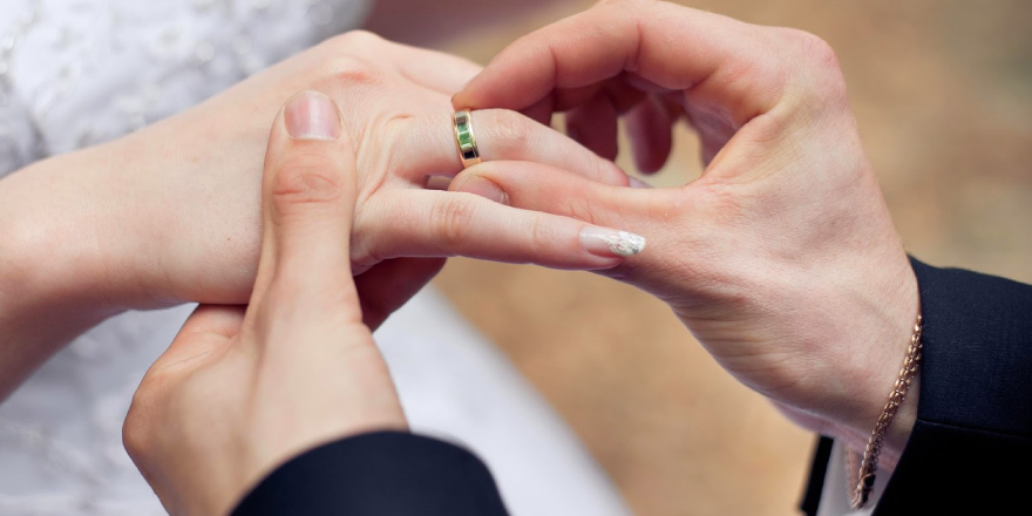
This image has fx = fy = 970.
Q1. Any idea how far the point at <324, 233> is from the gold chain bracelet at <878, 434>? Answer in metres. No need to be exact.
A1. Close to 0.17 m.

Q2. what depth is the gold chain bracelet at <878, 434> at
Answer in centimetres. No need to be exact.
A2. It's roughly 28 cm from the lens.

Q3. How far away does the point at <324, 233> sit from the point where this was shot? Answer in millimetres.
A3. 232 mm, roughly.

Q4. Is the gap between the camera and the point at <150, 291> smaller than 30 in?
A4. yes

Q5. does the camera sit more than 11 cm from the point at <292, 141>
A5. yes

